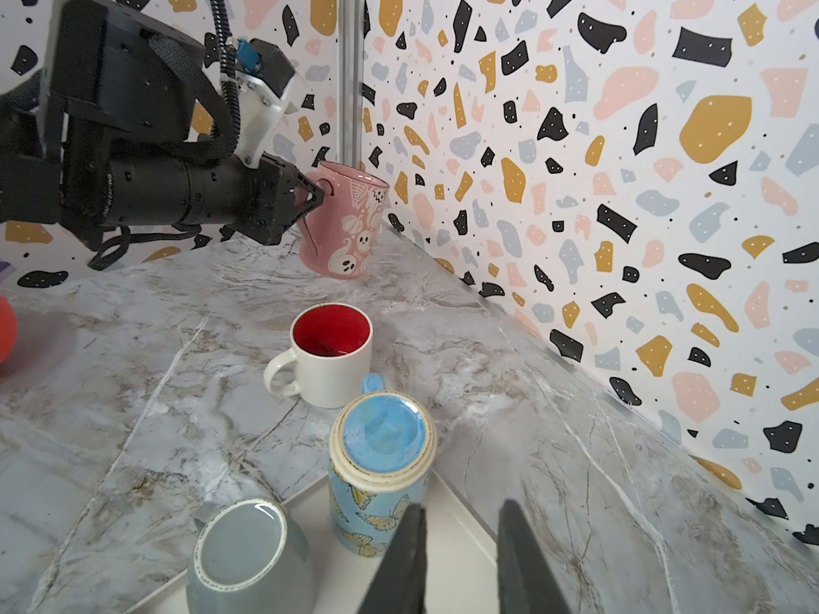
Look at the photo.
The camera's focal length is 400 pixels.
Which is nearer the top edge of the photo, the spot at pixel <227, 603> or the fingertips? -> The fingertips are closer to the top edge than the spot at pixel <227, 603>.
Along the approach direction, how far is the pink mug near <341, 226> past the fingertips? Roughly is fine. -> Around 15 inches to go.
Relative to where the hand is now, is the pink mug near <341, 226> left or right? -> My answer: left.
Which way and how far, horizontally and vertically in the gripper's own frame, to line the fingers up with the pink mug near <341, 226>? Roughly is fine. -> Move the gripper 6 inches left and 2 inches down.
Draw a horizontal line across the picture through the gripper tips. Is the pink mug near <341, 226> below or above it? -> The pink mug near <341, 226> appears above the gripper tips in the picture.
